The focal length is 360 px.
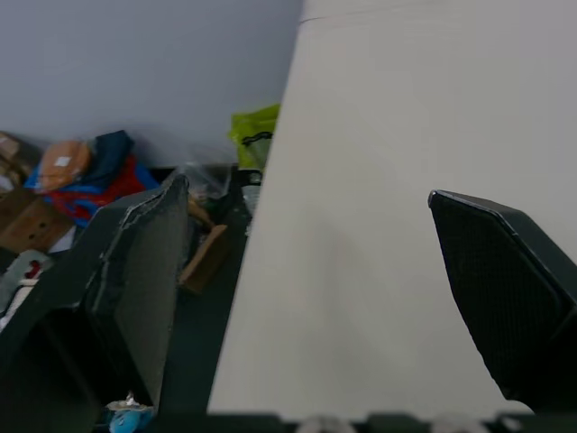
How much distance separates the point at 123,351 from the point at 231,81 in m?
0.82

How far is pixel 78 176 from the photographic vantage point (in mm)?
931

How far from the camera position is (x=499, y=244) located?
7.0 centimetres

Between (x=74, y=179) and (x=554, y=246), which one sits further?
(x=74, y=179)

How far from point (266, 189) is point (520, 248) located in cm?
18.9

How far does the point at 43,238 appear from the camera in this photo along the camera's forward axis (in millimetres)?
1104

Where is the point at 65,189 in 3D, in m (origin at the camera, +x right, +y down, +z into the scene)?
(-0.593, -0.066, 0.946)

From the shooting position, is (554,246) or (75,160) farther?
(75,160)

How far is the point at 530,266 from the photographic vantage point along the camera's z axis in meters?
0.06

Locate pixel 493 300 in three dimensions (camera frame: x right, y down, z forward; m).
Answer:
(0.042, 0.018, 0.072)

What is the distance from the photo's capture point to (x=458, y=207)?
0.09 meters

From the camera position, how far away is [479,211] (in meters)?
0.08

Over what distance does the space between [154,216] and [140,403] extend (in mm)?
38

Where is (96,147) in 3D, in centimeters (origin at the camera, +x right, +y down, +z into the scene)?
(-52.5, -18.4, 97.3)

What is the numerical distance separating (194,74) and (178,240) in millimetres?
811

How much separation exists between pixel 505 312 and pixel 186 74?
2.829 feet

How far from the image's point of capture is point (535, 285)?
0.06 metres

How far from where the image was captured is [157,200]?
77mm

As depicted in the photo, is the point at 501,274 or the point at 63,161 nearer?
the point at 501,274

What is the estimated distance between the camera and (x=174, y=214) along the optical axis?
0.09m

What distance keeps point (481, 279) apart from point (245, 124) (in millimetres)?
803
